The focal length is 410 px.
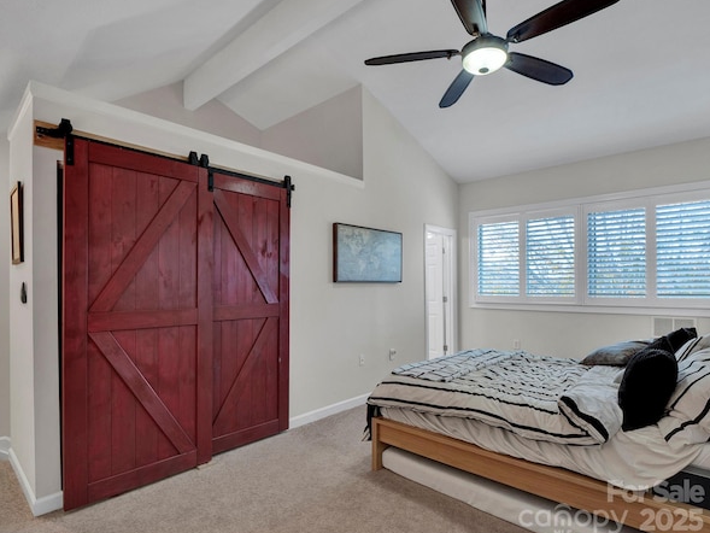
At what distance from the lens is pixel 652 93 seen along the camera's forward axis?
12.3 ft

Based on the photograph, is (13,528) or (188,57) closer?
(13,528)

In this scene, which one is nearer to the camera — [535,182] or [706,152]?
[706,152]

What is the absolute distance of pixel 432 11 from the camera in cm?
333

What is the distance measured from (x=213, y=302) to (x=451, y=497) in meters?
2.05

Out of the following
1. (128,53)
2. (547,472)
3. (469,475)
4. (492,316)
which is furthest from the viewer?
(492,316)

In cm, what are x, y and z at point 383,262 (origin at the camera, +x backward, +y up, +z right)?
(-456, 5, 32)

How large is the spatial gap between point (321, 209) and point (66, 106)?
211cm

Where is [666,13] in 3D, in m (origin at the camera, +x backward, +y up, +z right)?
(-3.02, 1.85, 2.28)

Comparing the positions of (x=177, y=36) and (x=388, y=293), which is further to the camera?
(x=388, y=293)

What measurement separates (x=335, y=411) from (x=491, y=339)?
267 cm

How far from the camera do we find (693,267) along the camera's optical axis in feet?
13.9

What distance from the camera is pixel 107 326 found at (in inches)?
96.3

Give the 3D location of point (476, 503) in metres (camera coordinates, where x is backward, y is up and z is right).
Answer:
(-2.36, -1.35, 0.69)

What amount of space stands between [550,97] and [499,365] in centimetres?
268

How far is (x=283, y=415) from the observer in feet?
11.6

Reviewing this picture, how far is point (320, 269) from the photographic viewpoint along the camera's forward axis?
3896 mm

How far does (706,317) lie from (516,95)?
292 cm

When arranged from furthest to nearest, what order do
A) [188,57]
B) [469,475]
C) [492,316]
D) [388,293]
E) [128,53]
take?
[492,316]
[388,293]
[188,57]
[128,53]
[469,475]

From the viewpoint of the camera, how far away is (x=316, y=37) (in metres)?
3.88

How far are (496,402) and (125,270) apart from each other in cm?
236

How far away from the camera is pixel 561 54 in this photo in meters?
3.50

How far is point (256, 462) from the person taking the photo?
9.69 ft
